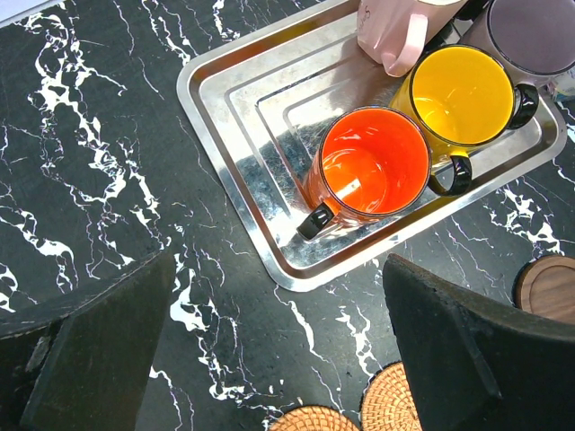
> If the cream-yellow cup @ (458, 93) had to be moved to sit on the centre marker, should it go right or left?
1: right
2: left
2
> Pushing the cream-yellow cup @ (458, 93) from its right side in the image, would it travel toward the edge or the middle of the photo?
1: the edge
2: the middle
2
